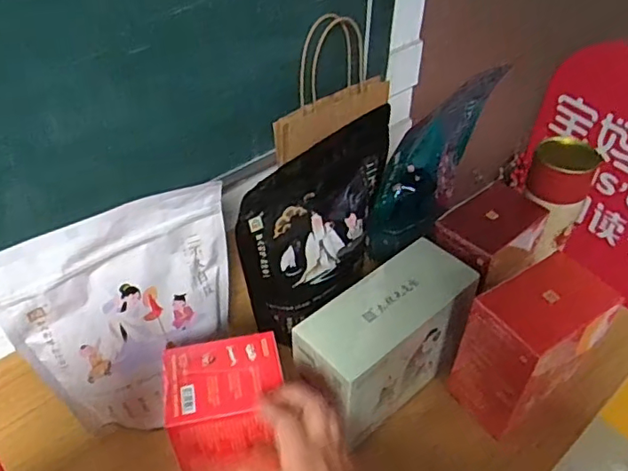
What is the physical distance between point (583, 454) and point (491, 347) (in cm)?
109.3

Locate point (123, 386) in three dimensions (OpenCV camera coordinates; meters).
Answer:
(-0.203, 0.160, 0.604)

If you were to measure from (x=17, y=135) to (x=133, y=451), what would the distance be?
0.36m

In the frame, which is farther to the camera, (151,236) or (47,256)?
(151,236)

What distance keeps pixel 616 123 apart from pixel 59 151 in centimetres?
127.2

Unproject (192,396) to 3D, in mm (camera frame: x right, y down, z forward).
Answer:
(-110, 146, 515)

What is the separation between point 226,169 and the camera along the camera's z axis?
0.81m

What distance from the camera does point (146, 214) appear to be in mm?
539

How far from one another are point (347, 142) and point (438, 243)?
167 millimetres

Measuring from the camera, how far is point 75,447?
0.63 m

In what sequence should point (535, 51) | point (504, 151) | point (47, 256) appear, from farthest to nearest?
point (504, 151)
point (535, 51)
point (47, 256)

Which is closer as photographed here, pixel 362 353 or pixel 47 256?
pixel 47 256

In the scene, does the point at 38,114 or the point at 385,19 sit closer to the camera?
the point at 38,114

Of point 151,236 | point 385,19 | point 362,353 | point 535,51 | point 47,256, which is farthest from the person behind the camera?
point 535,51

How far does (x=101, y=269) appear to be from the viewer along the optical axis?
543 mm

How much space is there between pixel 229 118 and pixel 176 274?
26.8 centimetres

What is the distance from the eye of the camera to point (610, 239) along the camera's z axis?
1.47m

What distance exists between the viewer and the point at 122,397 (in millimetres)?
612

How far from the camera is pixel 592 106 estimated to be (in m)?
1.43

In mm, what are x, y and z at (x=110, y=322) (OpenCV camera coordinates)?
(-202, 86, 565)

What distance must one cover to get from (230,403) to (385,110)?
0.37 m

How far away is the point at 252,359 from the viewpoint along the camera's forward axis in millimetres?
545

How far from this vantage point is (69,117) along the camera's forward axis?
60.6 centimetres
